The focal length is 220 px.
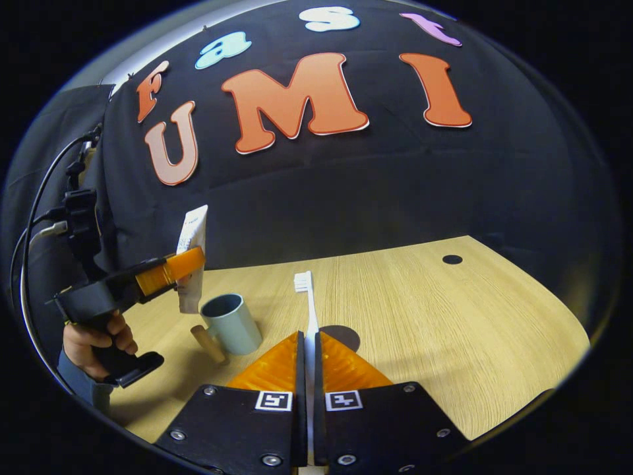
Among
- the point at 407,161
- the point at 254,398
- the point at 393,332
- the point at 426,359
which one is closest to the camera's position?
the point at 254,398

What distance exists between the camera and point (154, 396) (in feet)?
0.518

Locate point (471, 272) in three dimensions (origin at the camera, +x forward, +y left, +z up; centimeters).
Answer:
(35.6, -31.7, -6.9)

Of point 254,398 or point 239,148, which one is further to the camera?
point 239,148

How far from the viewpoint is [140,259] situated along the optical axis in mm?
657

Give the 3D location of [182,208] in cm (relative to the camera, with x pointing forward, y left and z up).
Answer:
(63.5, 44.9, 12.3)

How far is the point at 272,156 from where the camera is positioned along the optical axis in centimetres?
53.2

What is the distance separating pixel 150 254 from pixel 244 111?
688mm

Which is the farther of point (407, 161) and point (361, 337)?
point (407, 161)

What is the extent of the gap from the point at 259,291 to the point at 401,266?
1.079 ft

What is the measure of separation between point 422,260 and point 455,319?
0.757ft

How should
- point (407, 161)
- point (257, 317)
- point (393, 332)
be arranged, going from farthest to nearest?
point (407, 161) → point (257, 317) → point (393, 332)

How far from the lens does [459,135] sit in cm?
42.4

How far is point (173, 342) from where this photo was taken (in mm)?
299

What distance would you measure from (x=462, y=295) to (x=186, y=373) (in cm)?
46.9

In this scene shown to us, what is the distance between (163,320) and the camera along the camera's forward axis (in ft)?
1.258

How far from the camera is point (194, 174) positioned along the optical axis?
0.584 m

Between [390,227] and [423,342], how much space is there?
382 mm

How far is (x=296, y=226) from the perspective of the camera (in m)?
0.597

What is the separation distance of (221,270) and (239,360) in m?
0.474

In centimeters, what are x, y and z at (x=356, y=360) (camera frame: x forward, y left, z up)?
(9.9, -2.3, -7.4)

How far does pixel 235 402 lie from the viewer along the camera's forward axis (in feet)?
0.174

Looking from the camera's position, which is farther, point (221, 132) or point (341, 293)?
point (221, 132)
